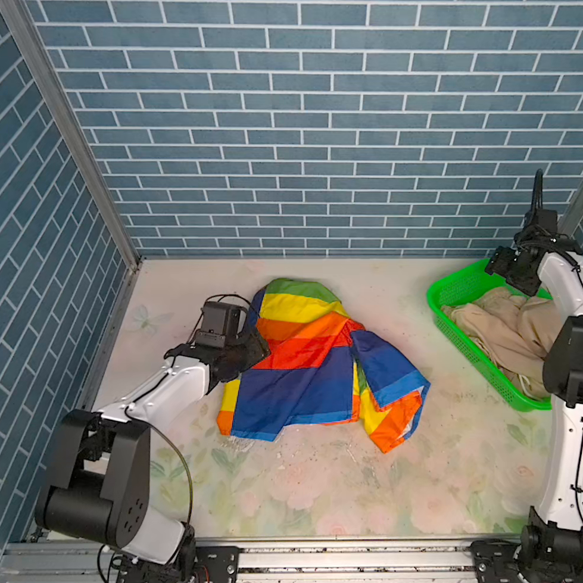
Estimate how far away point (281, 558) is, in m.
0.774
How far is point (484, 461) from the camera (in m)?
0.882
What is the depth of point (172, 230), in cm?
121.2
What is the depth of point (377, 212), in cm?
116.4
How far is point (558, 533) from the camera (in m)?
0.655
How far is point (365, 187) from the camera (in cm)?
110.1
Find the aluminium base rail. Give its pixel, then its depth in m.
(305, 573), 0.763 m
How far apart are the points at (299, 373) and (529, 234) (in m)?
0.542
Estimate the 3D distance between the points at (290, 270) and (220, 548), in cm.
70.0
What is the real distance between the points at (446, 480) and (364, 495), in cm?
16.4
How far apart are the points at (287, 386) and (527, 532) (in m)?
0.498
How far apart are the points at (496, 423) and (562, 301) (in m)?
0.351
